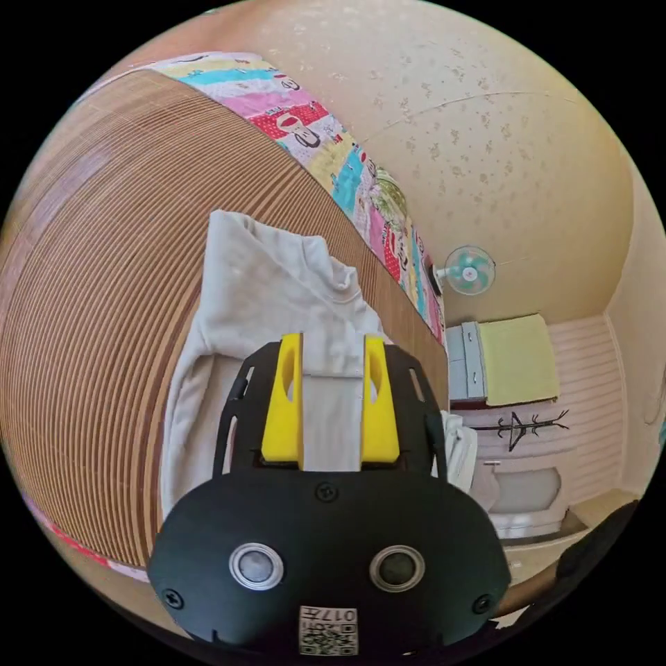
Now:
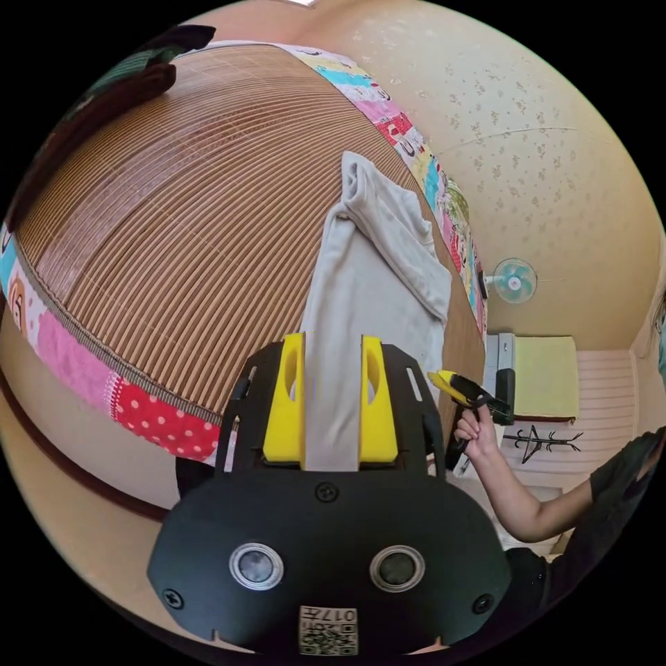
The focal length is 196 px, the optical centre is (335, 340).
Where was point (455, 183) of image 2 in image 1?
[386, 172]
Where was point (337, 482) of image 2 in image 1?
on the gripper
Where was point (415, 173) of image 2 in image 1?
[317, 169]
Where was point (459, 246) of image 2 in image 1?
[396, 246]
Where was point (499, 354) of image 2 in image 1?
[464, 345]
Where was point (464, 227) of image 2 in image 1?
[401, 222]
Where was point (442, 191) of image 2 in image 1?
[370, 183]
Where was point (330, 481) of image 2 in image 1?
on the gripper
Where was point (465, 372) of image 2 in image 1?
hidden
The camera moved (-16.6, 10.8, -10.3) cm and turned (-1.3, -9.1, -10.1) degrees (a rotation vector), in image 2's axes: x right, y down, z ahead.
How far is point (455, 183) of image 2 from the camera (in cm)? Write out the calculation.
In image 1: (386, 172)
Lens distortion: too large to triangulate
Depth ≈ 76.2 cm
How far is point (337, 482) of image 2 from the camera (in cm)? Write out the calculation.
In image 1: it moves with the camera, so can't triangulate
Depth ≈ 4.9 cm
